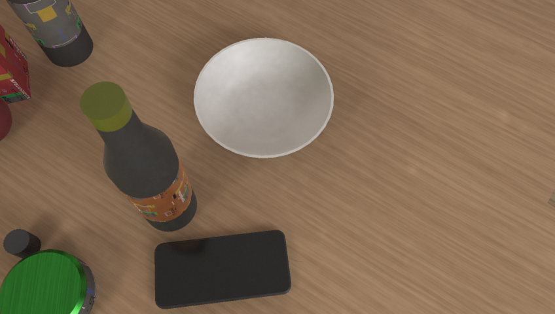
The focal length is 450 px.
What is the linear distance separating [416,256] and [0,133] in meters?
0.487

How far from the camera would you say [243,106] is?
22.18 inches

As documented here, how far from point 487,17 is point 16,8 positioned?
598mm

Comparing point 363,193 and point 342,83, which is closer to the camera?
point 363,193

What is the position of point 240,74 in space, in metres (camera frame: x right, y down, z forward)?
(-0.047, -0.105, 0.576)

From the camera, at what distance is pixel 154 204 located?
1.358 ft

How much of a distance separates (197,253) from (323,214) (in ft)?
0.478

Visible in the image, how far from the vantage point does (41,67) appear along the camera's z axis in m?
0.586

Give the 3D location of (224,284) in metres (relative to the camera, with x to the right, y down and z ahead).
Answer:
(-0.055, 0.133, 0.472)

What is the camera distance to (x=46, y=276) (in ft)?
1.461

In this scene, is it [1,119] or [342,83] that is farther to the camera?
[342,83]

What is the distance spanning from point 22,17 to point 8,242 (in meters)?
0.247

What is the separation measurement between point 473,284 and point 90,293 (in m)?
0.400

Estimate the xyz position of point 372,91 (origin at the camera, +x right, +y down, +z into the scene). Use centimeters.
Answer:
(12.3, -8.4, 58.1)

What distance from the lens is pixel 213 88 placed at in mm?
556

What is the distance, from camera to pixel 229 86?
0.570 m

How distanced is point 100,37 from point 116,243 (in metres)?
0.285

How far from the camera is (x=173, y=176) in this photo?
39.8 cm

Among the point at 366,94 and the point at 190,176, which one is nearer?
the point at 190,176

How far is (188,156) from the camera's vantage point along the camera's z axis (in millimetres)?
539

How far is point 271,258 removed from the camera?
0.483 meters
